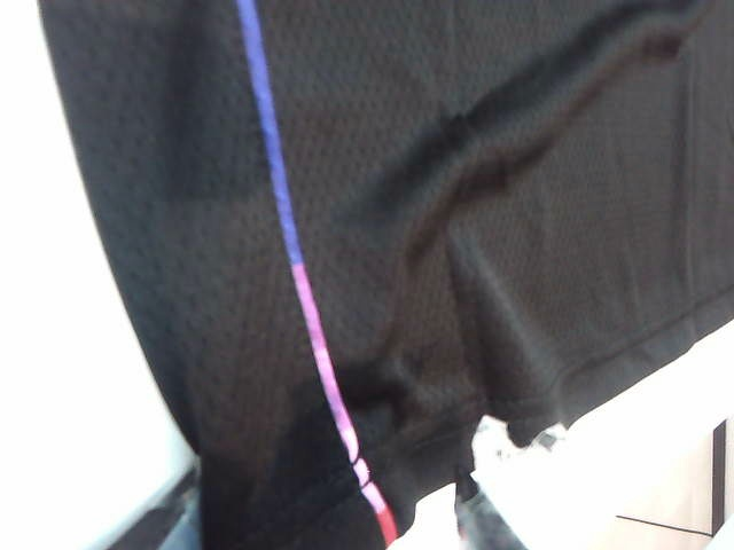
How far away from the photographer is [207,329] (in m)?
0.10

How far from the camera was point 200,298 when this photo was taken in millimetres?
98

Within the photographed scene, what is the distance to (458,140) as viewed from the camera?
138 millimetres

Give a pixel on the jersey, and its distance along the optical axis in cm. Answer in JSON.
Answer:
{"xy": [517, 172], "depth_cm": 15.7}

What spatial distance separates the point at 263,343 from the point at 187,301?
0.058 ft

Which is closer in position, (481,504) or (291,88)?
(481,504)

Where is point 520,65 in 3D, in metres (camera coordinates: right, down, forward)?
(0.042, -0.061, 0.152)

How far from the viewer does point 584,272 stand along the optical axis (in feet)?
0.61

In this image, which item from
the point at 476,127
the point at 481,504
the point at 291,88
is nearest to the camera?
the point at 481,504

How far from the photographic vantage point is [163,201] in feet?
0.31

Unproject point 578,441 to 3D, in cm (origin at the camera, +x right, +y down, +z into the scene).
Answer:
(7.4, 6.1, 19.2)

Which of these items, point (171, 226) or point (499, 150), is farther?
point (499, 150)

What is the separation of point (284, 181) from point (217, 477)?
2.40 inches

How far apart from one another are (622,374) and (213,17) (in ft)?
0.62

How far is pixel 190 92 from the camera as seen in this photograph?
3.72 inches

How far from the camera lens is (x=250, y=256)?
0.10 meters

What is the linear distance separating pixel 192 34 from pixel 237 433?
0.249ft

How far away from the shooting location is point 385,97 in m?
0.12
